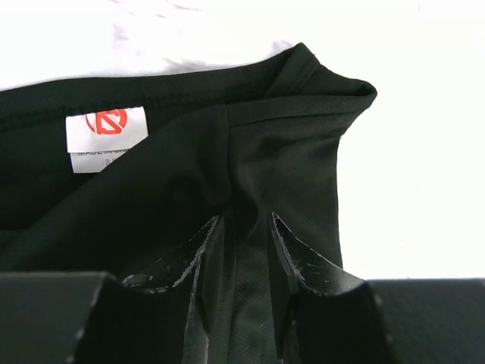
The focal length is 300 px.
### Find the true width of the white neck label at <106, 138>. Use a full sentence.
In reality, the white neck label at <106, 138> is 0.022 metres wide.

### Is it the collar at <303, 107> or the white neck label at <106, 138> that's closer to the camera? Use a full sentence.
Of the collar at <303, 107> and the white neck label at <106, 138>, the camera is closer to the white neck label.

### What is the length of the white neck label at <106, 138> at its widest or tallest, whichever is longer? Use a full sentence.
The estimated length of the white neck label at <106, 138> is 0.033 metres.

